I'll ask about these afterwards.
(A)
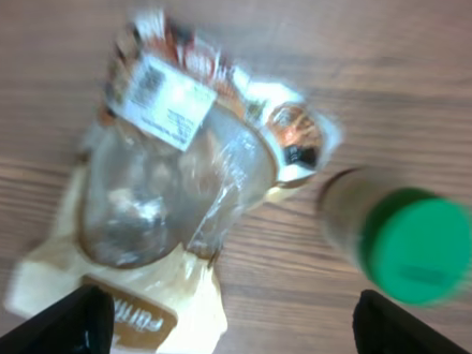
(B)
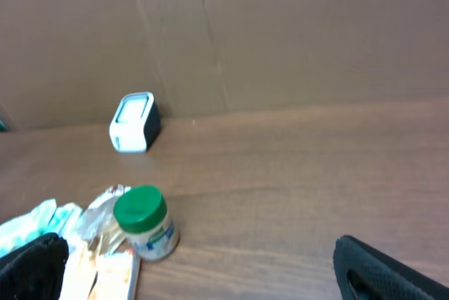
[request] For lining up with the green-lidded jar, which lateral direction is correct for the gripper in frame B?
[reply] left
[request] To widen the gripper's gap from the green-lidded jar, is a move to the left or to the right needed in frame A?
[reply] left
